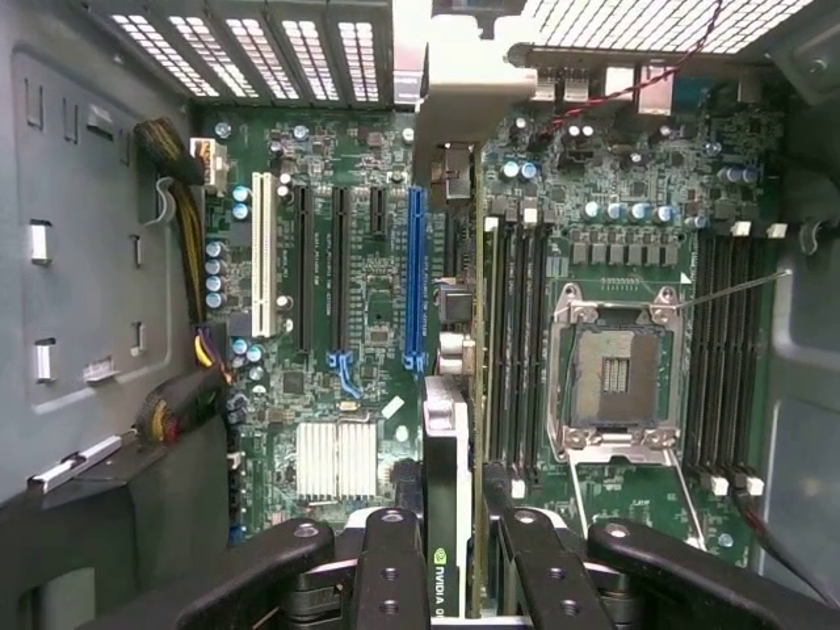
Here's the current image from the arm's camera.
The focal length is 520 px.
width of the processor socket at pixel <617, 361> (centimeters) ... 8
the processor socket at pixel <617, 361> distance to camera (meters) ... 0.29
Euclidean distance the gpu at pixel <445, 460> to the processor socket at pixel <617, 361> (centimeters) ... 20
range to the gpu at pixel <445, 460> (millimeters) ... 128
